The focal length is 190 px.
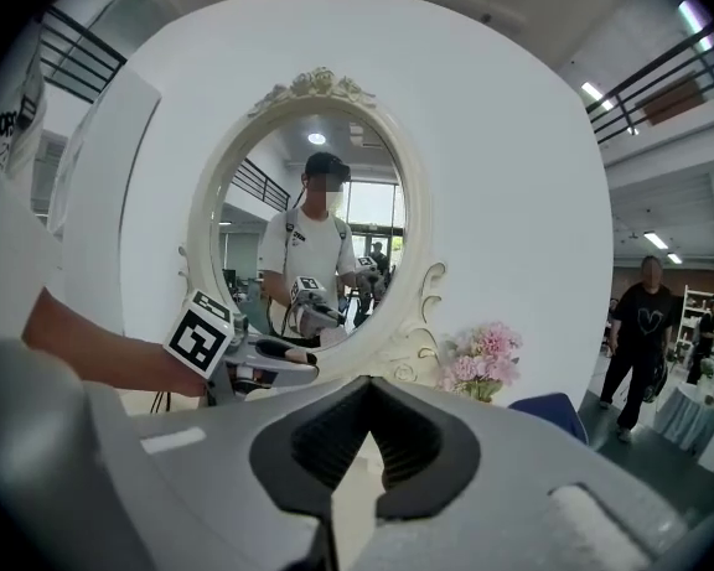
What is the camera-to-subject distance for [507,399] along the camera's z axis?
34.4cm

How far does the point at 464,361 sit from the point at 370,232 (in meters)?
0.31

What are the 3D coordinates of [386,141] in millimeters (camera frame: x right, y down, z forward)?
(57, -303, 336)

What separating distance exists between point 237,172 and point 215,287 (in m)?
0.28

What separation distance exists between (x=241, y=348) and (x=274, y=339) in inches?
2.30

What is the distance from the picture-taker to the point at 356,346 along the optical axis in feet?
1.21

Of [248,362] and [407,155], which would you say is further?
[407,155]

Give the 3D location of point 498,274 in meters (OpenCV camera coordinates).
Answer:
(0.296, -0.025, 0.330)

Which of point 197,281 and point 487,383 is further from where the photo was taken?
point 197,281

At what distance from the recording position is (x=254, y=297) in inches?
16.04

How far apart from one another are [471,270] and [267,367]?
384 mm

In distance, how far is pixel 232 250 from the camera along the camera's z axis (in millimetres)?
401

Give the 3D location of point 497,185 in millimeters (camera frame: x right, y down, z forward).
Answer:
(300, -221, 315)

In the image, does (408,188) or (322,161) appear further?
(322,161)

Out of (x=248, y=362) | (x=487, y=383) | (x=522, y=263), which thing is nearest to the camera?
(x=248, y=362)

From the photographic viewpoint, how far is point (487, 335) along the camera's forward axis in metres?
0.30

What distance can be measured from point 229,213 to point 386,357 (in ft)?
1.59

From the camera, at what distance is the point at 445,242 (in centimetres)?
32.8

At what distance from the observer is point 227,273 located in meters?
0.41

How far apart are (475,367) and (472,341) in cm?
6.1

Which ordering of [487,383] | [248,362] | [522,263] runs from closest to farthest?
[248,362]
[487,383]
[522,263]

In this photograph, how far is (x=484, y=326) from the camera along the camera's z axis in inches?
13.25

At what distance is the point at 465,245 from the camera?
0.33 meters
